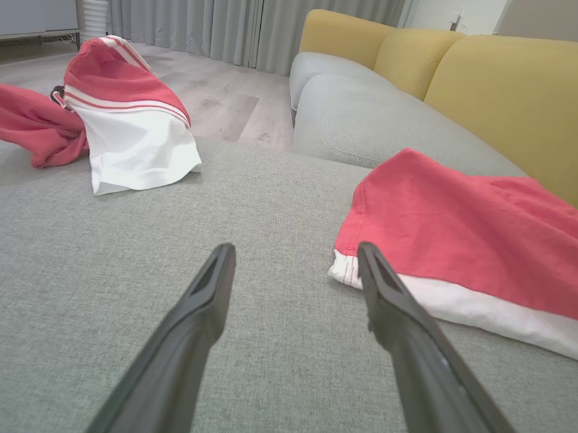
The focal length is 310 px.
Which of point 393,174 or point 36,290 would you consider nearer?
point 36,290

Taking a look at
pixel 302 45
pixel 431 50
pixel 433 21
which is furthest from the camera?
pixel 302 45

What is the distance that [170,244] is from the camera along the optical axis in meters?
0.223

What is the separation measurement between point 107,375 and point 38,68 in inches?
95.39

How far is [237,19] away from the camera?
326.9 centimetres

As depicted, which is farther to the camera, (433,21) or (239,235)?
(433,21)

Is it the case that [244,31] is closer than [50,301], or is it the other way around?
[50,301]

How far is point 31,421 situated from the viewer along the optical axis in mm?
127

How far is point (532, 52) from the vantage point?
91.6 cm

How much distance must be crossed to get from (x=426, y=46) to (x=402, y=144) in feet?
4.265

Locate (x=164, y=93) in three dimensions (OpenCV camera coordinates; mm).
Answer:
(-136, -135, 342)

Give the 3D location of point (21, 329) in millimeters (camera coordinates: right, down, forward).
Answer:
(-139, 59, 155)

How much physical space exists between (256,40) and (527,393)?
3.799 meters

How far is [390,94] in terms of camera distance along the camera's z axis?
1220 millimetres

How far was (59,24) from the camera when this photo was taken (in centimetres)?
215.4

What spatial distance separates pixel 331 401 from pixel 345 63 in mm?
2287

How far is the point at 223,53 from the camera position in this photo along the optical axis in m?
3.433

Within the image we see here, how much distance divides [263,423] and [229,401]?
0.019m

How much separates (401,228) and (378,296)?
0.611 ft

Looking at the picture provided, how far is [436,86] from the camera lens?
146.7cm

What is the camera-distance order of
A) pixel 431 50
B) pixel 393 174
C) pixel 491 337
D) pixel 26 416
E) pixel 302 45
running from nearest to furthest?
pixel 26 416 < pixel 491 337 < pixel 393 174 < pixel 431 50 < pixel 302 45

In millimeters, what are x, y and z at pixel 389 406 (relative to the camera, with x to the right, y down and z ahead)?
(53, 101, 157)

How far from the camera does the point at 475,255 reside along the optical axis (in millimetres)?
233
